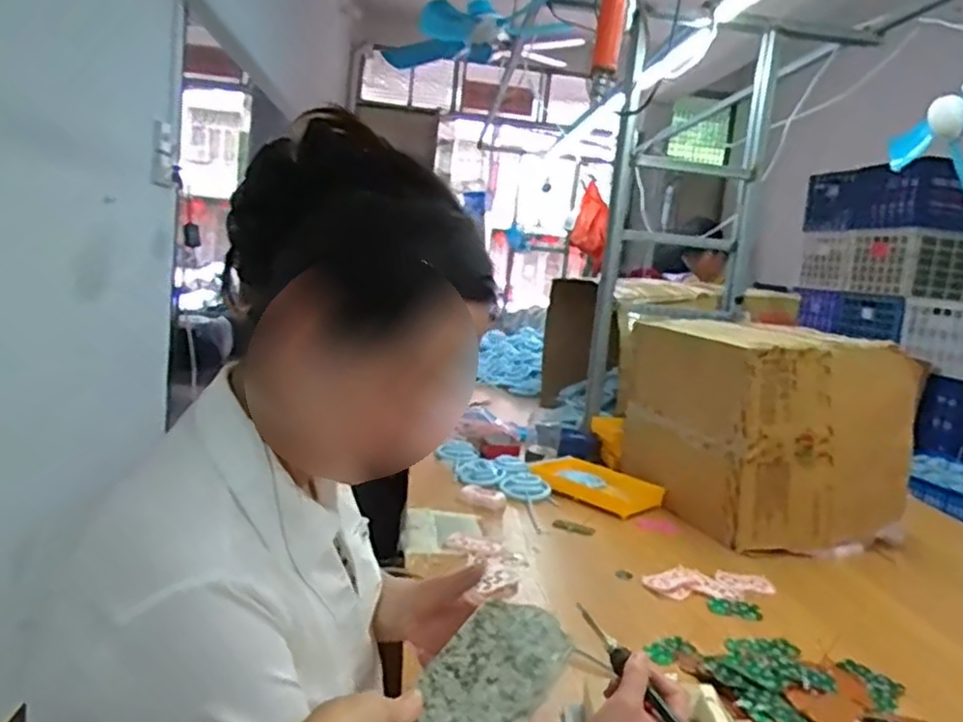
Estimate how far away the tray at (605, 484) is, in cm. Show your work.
Edges: (531, 463), (658, 507)
True span: about 27.1 cm
Apparent span = sqrt((658 - 531)^2 + (507 - 463)^2) = 134 px
Focal length: about 710 px
Depth = focal length * true span / apparent span = 710 * 27.1 / 134 = 143.6 cm
